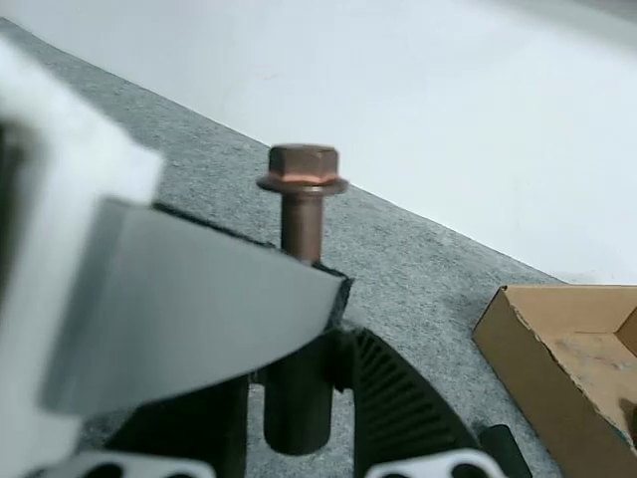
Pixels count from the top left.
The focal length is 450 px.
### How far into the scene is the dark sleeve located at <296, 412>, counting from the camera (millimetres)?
114 mm from the camera.

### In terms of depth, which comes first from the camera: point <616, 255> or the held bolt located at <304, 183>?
The nearer one is the held bolt located at <304, 183>.

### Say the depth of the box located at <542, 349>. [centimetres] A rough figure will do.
It's about 26 cm away.

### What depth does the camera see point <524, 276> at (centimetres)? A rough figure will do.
43 cm from the camera.

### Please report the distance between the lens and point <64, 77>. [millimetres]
529 mm or so.

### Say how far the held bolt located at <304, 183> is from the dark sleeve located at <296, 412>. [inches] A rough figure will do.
Best guess: 2 in.

